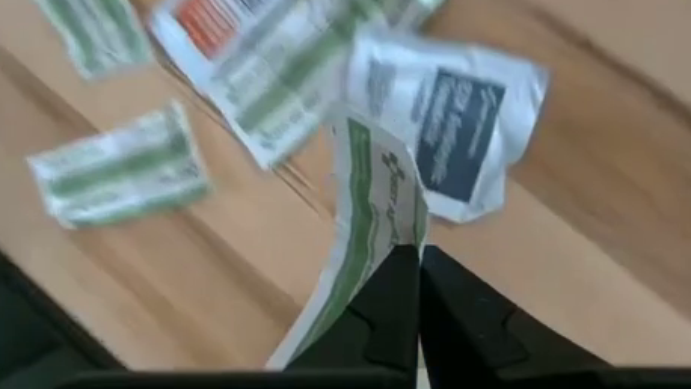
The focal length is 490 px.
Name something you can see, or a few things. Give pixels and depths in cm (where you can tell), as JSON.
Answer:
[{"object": "narrow green-and-white strip", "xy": [370, 216]}, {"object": "table", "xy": [669, 106], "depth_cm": 11.6}, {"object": "dark blue label", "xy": [465, 122], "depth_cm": 13.6}]

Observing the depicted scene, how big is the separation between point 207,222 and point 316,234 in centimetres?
4.5

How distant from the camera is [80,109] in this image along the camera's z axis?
0.638ft

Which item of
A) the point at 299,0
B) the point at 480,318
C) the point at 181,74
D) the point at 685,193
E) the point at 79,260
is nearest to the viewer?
the point at 480,318

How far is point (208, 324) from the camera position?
0.662ft

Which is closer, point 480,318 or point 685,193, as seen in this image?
point 480,318

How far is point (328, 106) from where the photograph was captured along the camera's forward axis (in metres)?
0.152

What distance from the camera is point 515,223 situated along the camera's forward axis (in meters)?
0.140

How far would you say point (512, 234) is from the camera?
5.56 inches

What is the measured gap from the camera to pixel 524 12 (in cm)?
12.3

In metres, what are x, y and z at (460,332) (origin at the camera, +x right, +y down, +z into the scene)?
(0.016, 0.020, 0.069)

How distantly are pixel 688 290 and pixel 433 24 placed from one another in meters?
0.100

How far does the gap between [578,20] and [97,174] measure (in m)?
0.181

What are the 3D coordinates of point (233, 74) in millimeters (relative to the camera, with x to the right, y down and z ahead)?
(-37, -39, 162)

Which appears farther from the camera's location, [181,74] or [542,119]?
[181,74]

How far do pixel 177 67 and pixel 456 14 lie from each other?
9.7 cm

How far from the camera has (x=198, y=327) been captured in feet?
0.671

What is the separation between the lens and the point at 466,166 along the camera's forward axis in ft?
0.460
